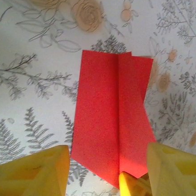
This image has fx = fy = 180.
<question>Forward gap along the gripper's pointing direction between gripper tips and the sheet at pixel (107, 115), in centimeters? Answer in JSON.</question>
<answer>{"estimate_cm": 8.5}</answer>
